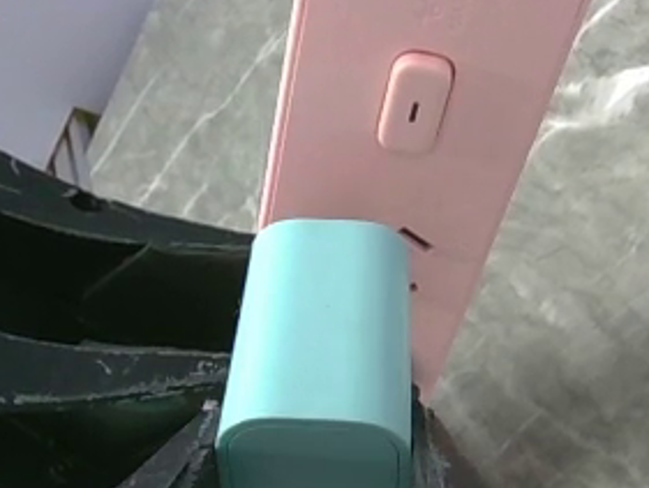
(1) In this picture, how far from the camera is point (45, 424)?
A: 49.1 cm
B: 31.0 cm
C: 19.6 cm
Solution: C
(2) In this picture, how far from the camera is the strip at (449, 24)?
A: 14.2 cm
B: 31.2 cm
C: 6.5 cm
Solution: A
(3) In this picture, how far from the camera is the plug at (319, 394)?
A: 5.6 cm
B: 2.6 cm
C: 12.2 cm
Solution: C
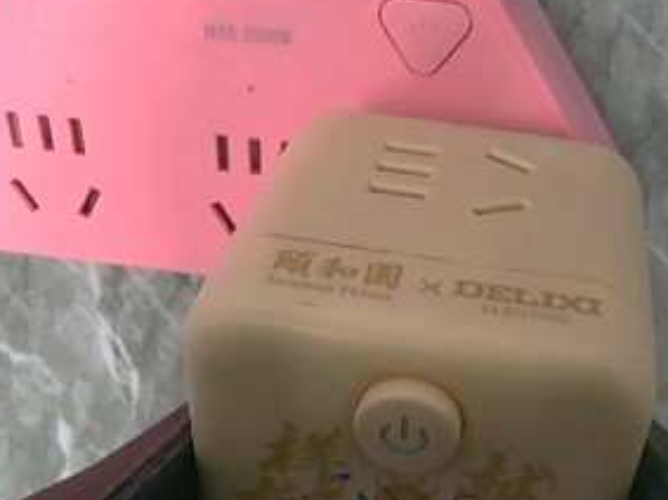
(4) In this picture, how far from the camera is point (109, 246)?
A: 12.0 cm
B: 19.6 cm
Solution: B
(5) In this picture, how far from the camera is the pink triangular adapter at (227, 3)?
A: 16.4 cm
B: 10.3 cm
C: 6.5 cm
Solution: A
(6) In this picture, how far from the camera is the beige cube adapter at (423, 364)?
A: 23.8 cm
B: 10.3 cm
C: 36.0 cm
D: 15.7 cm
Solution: B
